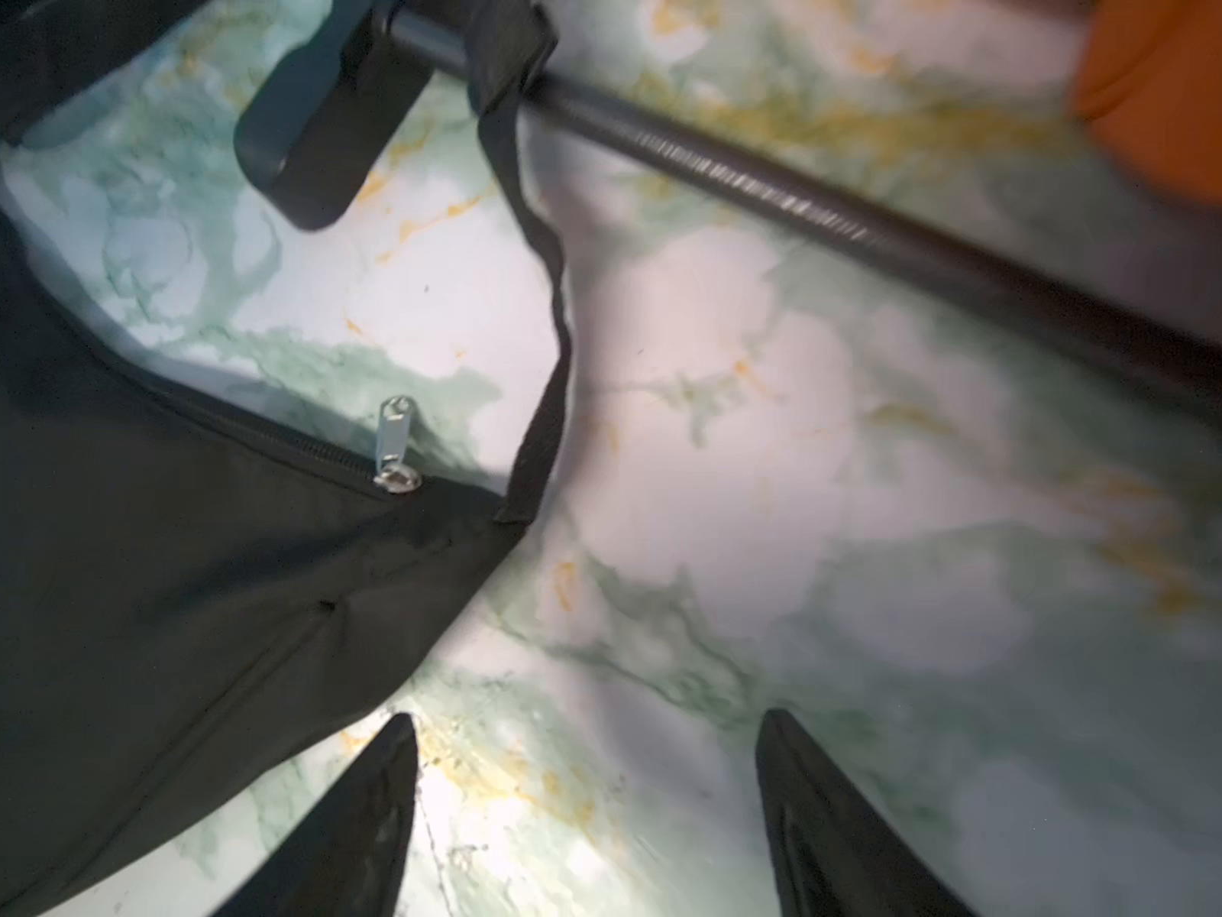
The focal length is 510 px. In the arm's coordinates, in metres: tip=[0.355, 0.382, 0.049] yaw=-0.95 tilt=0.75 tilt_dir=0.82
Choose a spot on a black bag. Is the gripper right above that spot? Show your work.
Black bag: at (126, 587)
Where the gripper would land: (603, 702)
Offset right in the image ≈ -0.142 m
Offset up in the image ≈ 0.025 m
Image right, in the arm's axes = (cos(yaw), sin(yaw)) = (cos(-0.95), sin(-0.95)) = (0.582, -0.813)
Image up, in the arm's axes = (-sin(yaw), cos(yaw)) = (0.813, 0.582)
Move = offset right * image right + offset up * image up = -0.142 * (0.582, -0.813) + 0.025 * (0.813, 0.582) = (-0.062, 0.130) m
New position = tip + move = (0.355, 0.382) + (-0.062, 0.130) = (0.293, 0.512) m
Length of the move = sqrt((-0.062)^2 + 0.130^2) = 0.144 m
Lined up (within 0.02 m)? 0.144 >= 0.02, so no
